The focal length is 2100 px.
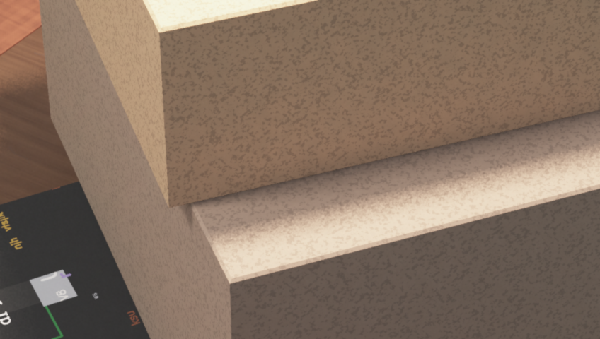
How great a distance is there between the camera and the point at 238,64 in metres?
0.519

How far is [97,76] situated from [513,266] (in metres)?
0.146

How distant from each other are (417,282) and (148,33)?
0.319 feet

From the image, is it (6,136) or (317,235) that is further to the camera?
(6,136)

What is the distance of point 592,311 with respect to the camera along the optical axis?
58.0 centimetres

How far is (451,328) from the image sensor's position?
563 millimetres

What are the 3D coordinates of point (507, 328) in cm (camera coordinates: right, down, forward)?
(5.7, 4.3, 57.2)

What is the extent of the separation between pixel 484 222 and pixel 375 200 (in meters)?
0.029

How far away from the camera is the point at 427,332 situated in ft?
1.840

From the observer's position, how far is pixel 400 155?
21.94 inches

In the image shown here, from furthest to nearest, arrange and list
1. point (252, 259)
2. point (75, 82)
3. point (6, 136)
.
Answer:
point (6, 136)
point (75, 82)
point (252, 259)

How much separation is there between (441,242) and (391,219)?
0.014 metres

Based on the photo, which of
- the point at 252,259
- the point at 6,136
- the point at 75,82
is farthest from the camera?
the point at 6,136

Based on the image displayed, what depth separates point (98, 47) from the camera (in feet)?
1.935

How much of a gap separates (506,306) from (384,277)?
4.3 cm

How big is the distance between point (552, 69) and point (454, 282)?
0.205ft

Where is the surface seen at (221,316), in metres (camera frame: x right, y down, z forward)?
(-0.020, 0.038, 0.540)

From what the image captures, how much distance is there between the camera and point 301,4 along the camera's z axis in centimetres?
51.4

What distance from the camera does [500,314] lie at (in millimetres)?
567

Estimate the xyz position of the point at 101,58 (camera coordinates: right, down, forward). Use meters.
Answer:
(-0.056, -0.031, 0.589)

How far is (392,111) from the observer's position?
1.793 feet

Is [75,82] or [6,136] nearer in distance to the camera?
[75,82]
